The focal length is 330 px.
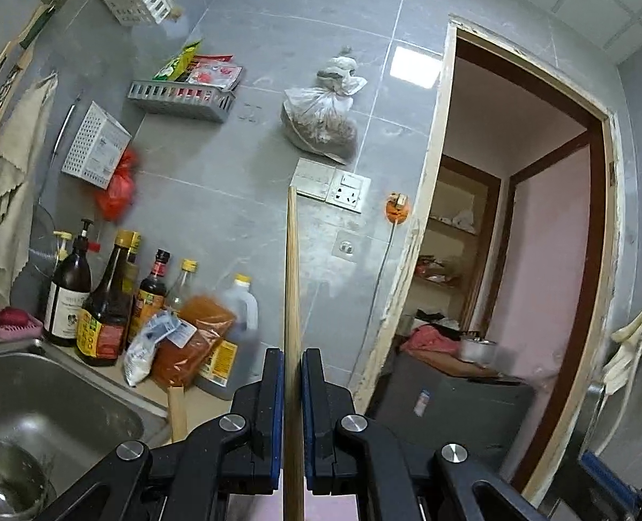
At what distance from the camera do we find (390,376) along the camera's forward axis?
1.481 m

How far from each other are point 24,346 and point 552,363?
5.378ft

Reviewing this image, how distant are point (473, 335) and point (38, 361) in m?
1.840

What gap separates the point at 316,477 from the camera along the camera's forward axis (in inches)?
2.50

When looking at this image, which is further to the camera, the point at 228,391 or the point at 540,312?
the point at 540,312

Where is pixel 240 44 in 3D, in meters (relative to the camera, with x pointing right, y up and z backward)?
(-0.205, 0.604, -0.751)

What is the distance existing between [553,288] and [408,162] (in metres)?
1.026

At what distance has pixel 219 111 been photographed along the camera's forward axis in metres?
0.680

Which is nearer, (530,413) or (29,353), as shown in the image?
(29,353)

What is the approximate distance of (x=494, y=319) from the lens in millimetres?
1687

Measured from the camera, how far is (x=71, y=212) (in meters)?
0.572

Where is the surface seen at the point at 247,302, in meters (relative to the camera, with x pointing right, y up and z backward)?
(-0.144, -0.083, -0.630)

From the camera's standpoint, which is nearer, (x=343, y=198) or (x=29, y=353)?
(x=29, y=353)

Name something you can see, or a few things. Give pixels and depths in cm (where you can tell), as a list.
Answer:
- doorway (517, 299): 150.1 cm
- steel sink (19, 411)
- wooden chopstick (293, 288)

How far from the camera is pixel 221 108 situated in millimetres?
682

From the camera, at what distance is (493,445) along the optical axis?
104.0 centimetres

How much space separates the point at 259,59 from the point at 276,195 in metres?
0.398

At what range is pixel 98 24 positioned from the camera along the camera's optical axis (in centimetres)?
42.4
